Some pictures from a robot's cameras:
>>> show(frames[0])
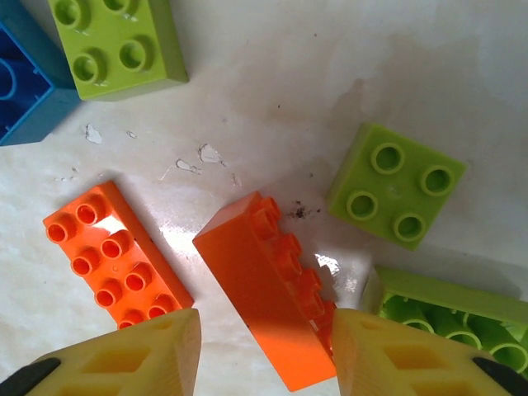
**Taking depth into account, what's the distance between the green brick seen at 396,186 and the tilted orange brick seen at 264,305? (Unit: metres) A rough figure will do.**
~0.06 m

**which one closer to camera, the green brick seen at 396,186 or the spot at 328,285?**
The green brick seen at 396,186 is nearer the lens.

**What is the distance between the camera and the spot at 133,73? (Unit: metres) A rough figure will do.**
0.10 m or so.

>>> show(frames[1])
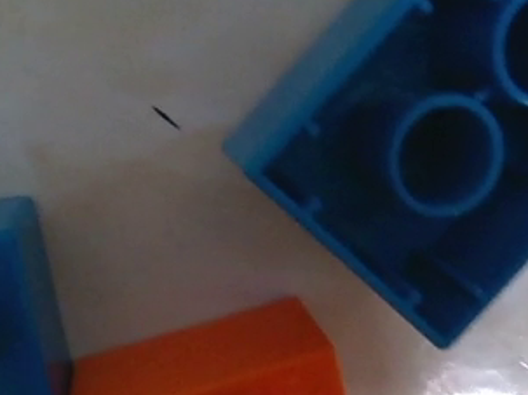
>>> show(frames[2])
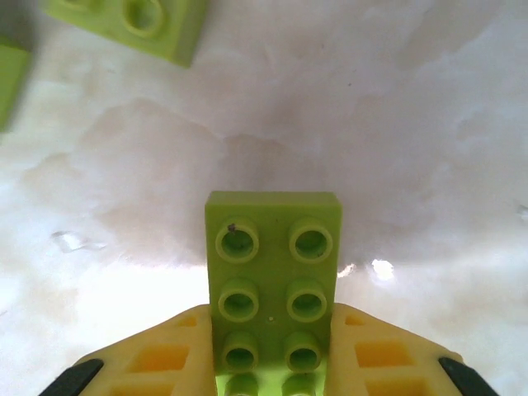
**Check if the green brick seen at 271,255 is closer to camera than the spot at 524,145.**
Yes.

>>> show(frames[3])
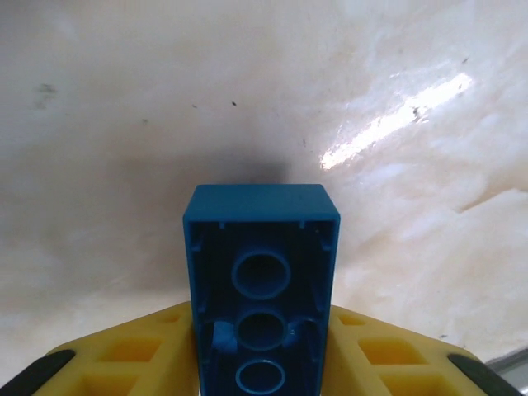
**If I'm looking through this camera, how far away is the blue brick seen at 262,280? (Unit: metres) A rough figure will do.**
Depth: 0.08 m.

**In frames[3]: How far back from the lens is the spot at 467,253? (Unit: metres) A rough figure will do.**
Estimated at 0.11 m.

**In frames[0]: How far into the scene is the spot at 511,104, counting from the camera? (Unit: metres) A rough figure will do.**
That's 0.11 m.

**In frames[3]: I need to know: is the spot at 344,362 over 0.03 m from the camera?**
Yes.

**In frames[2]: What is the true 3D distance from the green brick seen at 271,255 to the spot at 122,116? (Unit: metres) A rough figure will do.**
Straight line: 0.06 m.

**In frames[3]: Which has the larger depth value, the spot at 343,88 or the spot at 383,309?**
Probably the spot at 383,309.

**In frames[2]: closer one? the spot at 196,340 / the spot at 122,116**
That's the spot at 196,340.

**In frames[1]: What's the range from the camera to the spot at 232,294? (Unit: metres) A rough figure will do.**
Maybe 0.09 m.

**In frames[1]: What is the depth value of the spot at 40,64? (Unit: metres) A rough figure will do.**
0.08 m or so.

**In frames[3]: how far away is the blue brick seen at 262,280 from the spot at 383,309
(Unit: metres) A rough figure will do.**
Close to 0.06 m.

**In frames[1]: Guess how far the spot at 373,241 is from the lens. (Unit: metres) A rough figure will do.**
0.09 m or so.

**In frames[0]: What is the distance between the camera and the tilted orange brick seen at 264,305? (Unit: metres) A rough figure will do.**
About 0.10 m from the camera.

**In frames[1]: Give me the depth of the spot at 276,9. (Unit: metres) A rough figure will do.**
Approximately 0.09 m.

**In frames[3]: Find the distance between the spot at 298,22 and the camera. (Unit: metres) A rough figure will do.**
It's roughly 0.07 m from the lens.

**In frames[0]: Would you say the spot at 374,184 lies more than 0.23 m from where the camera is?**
No.

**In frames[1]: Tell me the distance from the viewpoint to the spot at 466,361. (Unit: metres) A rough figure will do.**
0.10 m, roughly.

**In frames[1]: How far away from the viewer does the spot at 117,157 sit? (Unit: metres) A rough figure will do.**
It's 0.09 m away.

